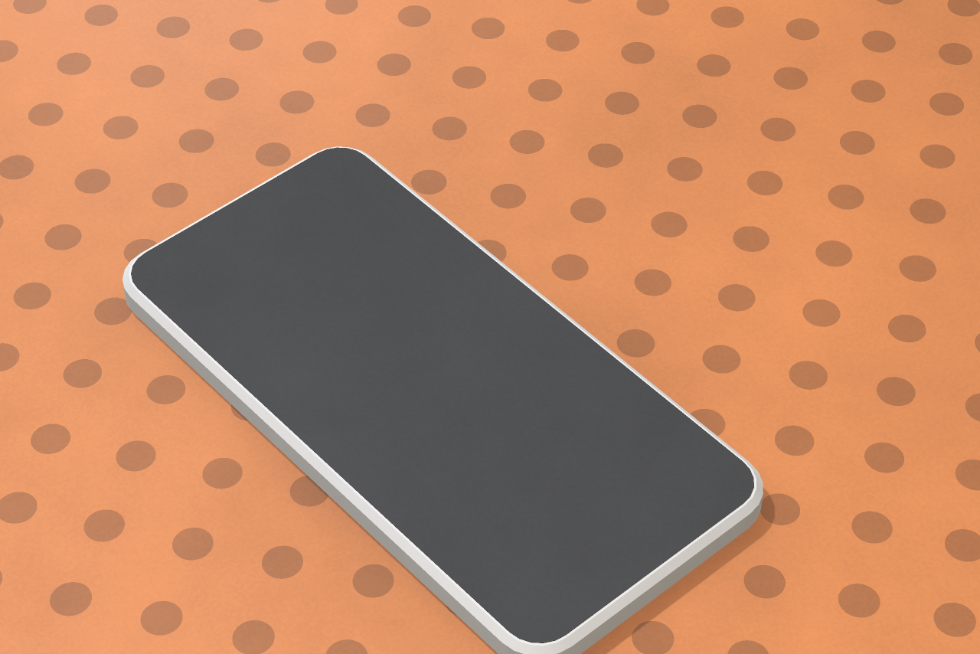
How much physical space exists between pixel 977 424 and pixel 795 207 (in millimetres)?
75

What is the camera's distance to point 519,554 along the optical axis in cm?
47.9

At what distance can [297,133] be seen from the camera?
1.890ft

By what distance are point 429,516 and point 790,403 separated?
0.286ft

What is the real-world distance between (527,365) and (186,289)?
79 mm

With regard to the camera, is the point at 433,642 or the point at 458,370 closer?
the point at 433,642

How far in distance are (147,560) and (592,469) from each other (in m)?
0.094

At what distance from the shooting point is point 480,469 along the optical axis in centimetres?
49.4

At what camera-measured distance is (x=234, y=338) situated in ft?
1.702

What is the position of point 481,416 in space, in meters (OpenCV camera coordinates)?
(-0.002, 0.019, 0.504)

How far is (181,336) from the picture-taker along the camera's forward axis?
52.0 cm

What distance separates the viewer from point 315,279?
531mm

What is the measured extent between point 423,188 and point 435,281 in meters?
0.039

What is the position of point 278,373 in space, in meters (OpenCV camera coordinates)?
(-0.046, 0.010, 0.512)

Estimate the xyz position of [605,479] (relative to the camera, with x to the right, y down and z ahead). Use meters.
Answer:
(0.024, 0.032, 0.493)

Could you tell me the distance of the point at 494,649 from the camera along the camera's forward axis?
471 millimetres

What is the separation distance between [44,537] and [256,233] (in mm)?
90

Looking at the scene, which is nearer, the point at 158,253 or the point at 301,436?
the point at 301,436

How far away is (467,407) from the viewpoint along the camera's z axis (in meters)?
0.506

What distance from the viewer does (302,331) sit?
520mm
